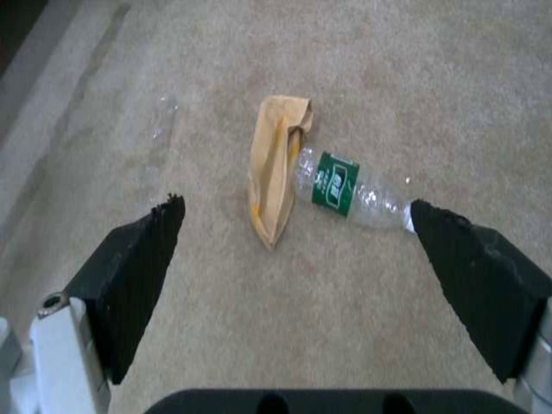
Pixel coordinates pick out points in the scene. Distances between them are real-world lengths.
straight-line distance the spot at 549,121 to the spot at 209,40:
631 millimeters.
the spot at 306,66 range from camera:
547 millimeters.
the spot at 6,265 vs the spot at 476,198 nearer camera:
The spot at 476,198.
